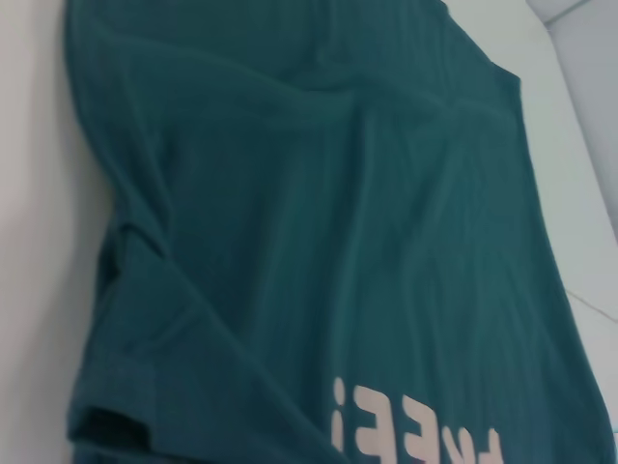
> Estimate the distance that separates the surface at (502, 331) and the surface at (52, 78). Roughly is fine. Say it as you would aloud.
fourteen inches
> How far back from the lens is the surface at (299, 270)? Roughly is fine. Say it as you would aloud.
twelve inches
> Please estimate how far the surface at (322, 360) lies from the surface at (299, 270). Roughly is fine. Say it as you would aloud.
two inches
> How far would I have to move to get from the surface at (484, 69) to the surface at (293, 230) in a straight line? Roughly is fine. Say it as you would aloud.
seventeen inches
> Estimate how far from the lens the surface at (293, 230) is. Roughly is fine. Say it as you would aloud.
twelve inches
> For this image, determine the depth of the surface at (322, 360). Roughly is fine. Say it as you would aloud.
eleven inches
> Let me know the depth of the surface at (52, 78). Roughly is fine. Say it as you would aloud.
nine inches
